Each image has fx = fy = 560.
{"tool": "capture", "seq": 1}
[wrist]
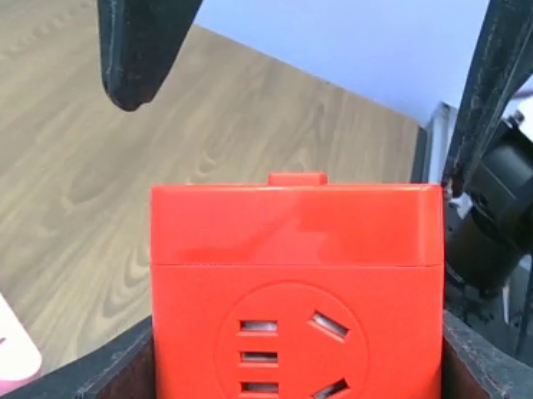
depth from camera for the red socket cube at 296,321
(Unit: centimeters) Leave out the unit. 11.1
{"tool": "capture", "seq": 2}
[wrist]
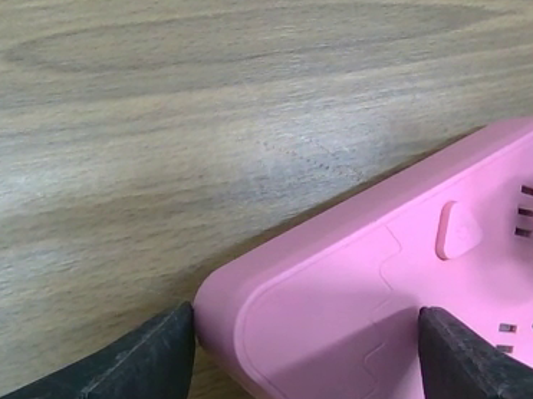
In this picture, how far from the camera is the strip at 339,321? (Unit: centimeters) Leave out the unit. 13.4
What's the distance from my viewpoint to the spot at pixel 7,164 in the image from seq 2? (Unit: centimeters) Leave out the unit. 16.3
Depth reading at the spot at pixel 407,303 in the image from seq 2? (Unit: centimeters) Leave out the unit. 14.3
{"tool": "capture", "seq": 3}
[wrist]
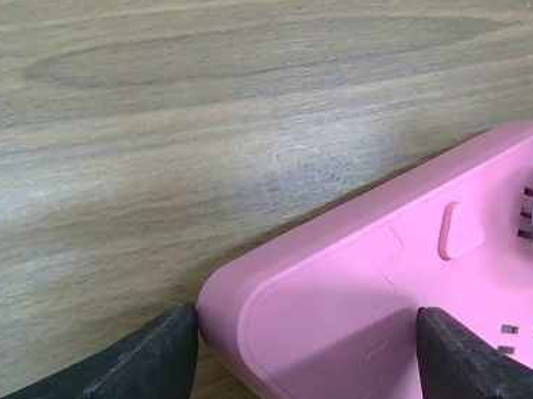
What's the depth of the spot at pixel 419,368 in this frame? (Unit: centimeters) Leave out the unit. 14.5
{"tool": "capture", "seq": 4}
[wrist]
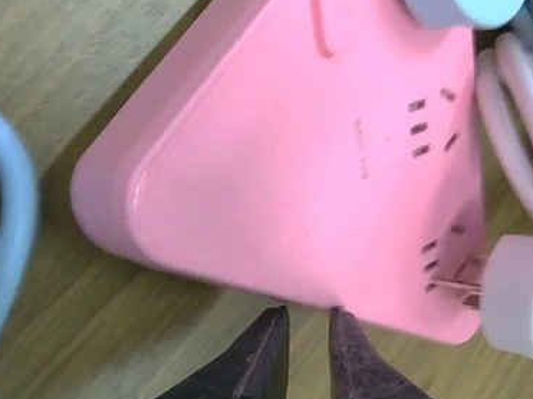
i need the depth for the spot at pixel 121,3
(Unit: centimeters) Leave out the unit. 15.3
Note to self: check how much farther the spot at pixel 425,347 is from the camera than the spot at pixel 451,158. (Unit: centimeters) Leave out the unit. 5.2
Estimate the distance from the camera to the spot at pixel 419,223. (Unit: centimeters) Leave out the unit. 15.8
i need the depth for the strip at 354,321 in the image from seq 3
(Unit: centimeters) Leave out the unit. 13.6
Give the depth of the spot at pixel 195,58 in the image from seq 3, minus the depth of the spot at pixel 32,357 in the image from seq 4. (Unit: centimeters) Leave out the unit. 2.6
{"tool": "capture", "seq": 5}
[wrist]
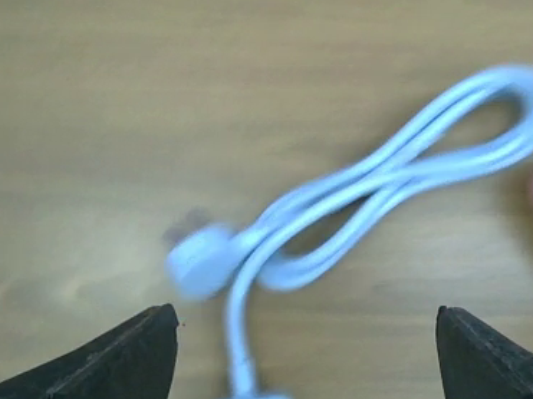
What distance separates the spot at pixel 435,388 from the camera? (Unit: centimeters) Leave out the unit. 28.5
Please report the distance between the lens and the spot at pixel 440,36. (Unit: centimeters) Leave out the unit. 30.7
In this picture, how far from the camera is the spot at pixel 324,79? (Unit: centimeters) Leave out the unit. 30.4
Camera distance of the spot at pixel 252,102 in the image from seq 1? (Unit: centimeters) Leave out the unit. 62.8
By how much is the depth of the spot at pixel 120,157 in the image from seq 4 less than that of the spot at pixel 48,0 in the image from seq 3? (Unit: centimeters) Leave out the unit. 5.6
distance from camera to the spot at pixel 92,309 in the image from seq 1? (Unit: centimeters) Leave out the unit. 37.0
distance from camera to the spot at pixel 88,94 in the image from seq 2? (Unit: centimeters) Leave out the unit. 16.9
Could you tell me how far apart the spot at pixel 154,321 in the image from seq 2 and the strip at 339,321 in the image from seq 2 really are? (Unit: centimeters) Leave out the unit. 4.4
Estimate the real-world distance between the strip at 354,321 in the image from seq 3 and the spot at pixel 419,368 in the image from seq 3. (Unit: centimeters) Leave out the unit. 2.6
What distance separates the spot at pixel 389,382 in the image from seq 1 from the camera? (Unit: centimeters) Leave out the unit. 10.7
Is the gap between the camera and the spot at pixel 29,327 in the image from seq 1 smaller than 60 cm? yes
